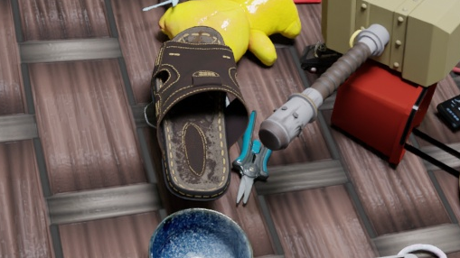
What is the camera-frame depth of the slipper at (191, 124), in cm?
101.2
